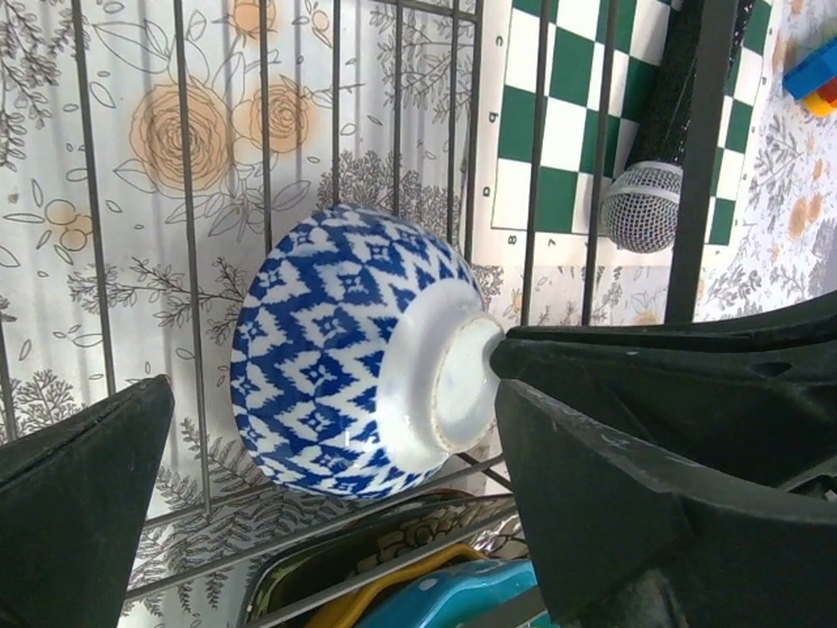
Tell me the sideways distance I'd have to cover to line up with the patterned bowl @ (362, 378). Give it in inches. Measured left/right from the fingertips, the patterned bowl @ (362, 378) sits 0.4 inches to the right.
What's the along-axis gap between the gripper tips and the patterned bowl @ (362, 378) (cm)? The forward offset of the patterned bowl @ (362, 378) from the gripper's fingertips along the tool axis is 1.5 centimeters.
